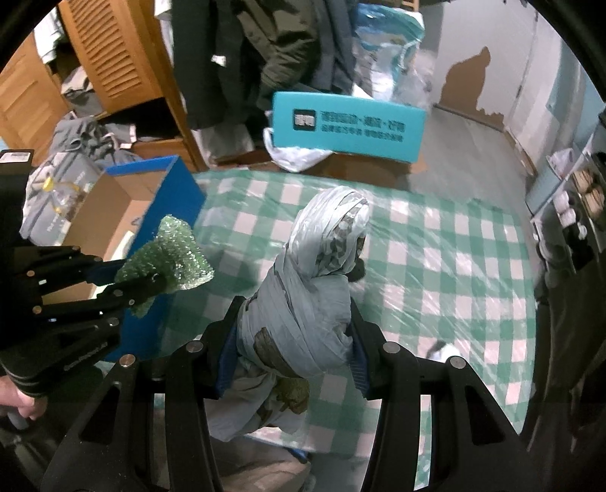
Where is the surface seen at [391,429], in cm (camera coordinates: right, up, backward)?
(2.5, -4.7, -4.1)

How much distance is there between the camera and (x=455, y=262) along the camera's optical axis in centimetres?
30.3

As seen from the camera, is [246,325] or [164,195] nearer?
[246,325]

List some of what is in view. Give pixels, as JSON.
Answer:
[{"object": "louvred wooden cabinet", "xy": [110, 57]}]

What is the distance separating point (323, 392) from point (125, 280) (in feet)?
0.804

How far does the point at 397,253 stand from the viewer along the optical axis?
326mm

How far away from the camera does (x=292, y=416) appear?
114 mm

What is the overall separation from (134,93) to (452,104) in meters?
1.783

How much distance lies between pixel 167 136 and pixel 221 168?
46.0cm

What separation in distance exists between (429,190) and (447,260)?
2.119 feet

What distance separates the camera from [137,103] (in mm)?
612

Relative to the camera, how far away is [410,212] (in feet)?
1.120

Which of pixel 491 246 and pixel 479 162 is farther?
pixel 479 162

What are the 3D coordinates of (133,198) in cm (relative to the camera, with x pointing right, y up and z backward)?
(-36.2, 10.6, -43.1)

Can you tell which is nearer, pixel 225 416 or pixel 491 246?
pixel 225 416

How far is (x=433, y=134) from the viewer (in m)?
1.006

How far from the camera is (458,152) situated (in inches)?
36.56

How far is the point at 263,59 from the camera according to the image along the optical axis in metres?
0.460
